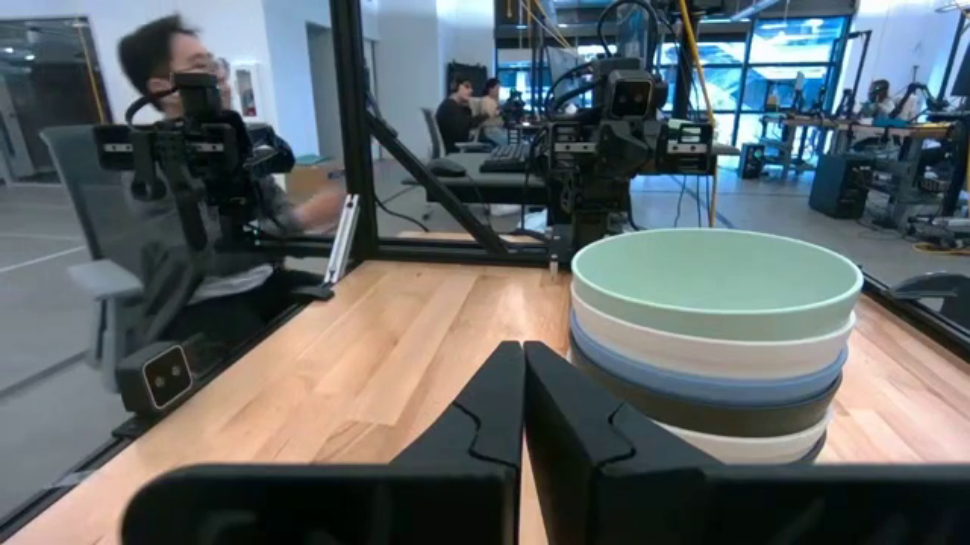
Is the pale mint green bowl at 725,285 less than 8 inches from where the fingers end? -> No
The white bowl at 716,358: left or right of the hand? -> Confirmed: right.
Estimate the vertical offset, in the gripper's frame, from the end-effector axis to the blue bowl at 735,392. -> The gripper should go 7.2 centimeters down.
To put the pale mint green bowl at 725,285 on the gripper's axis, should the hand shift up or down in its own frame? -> Shift down.
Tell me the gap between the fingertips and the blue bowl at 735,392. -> Close to 15.9 centimeters.
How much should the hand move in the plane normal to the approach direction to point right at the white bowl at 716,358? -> You'd move 9.6 centimeters right and 5.7 centimeters down.
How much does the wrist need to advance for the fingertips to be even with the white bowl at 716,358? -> Roughly 10.0 centimeters ahead of the tips.
